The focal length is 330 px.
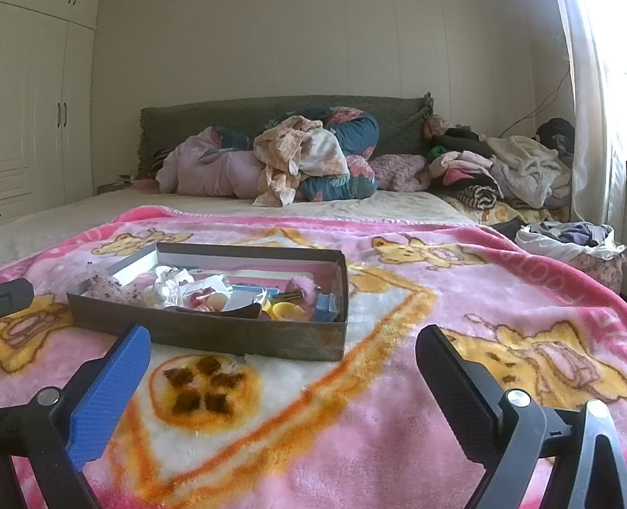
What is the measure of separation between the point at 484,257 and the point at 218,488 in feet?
1.831

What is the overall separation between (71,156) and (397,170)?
269.7 cm

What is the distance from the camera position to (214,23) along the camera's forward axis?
82.42 inches

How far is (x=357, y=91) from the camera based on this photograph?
217.7 centimetres

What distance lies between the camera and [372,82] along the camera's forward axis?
214.7cm

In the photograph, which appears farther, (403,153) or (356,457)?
(403,153)

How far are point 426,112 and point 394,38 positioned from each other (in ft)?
2.230

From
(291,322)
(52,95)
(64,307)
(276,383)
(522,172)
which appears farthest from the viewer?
(52,95)

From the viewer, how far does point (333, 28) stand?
205.8 cm

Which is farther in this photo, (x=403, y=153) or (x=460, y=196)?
(x=403, y=153)

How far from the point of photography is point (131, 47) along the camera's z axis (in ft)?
7.128

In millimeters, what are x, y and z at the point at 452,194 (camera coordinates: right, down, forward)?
(736, -304, 1610)

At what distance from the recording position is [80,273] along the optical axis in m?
0.430

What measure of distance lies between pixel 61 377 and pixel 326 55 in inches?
98.68

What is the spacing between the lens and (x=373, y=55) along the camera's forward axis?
2.090 m

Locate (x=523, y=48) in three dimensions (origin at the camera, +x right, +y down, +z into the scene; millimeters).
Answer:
(1771, -1614, 1869)

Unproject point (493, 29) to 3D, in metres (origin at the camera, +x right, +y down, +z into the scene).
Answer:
(1.511, -1.756, 1.881)

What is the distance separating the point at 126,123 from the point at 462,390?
10.076 feet

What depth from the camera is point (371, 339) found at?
0.313m

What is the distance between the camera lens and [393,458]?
176mm

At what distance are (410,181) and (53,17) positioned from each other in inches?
123.50

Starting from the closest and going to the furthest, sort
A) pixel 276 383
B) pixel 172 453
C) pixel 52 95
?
pixel 172 453 → pixel 276 383 → pixel 52 95
